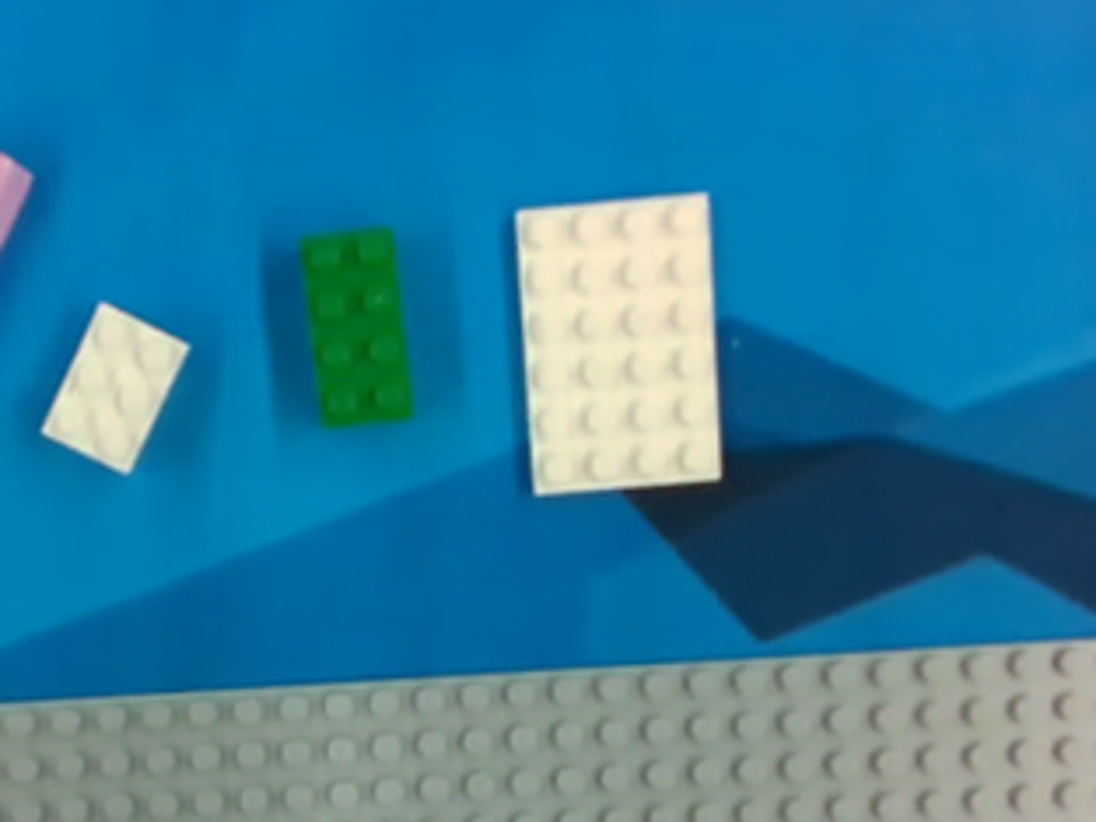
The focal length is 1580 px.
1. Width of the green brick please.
0.6 inches
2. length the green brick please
1.2 inches
